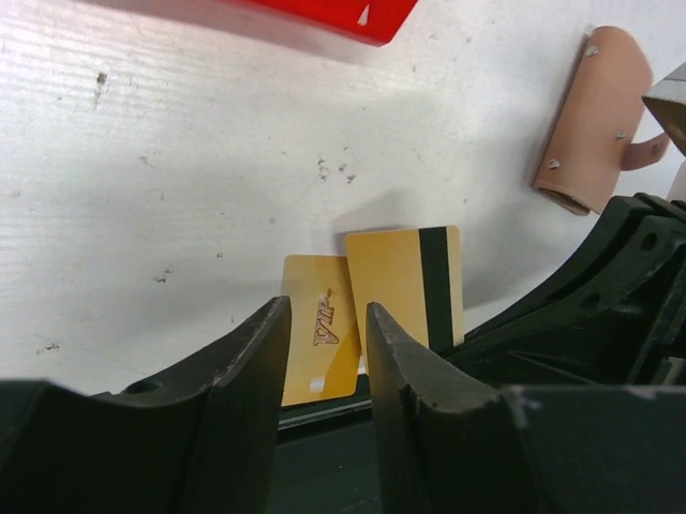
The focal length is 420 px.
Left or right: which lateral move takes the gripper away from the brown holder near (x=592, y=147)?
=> Left.
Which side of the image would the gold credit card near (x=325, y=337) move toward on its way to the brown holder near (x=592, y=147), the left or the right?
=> Right.
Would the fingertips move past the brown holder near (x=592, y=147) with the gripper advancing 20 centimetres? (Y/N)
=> Y.
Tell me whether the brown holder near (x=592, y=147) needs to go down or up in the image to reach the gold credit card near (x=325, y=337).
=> Down.
